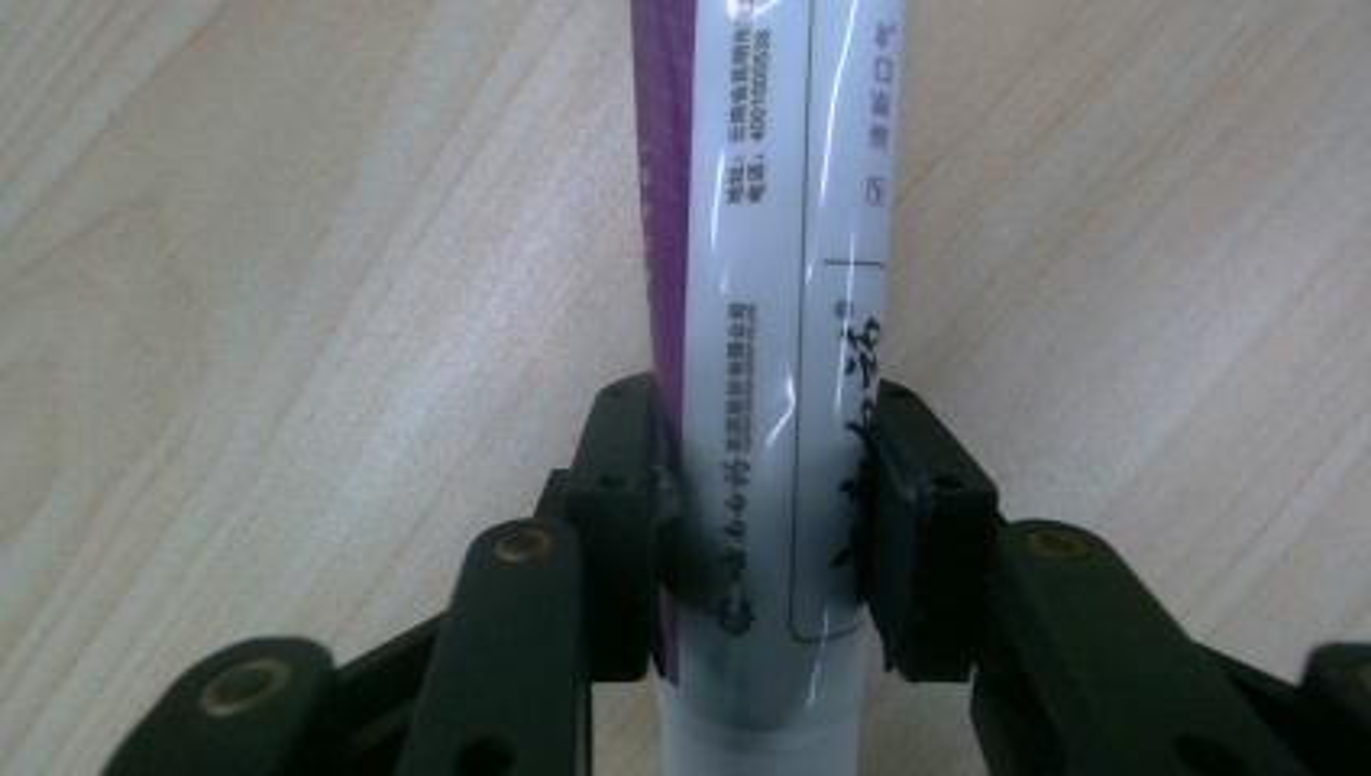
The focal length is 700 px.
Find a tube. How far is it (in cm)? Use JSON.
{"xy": [764, 72], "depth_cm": 7.1}
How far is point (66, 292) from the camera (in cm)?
11.0
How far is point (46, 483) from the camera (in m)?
0.114
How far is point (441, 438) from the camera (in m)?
0.114
